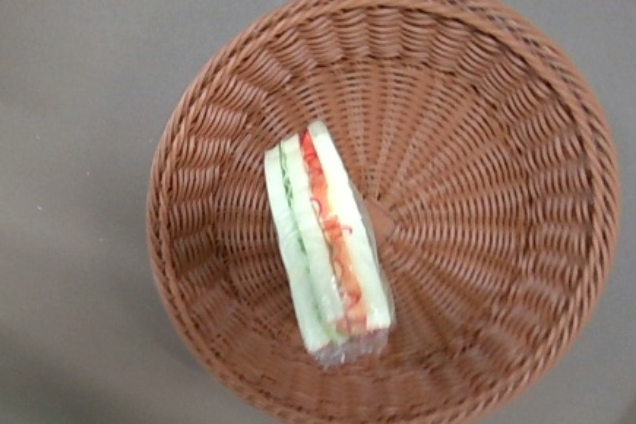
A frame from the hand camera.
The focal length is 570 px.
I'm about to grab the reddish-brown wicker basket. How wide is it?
About 0.289 metres

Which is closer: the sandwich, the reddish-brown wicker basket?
The sandwich

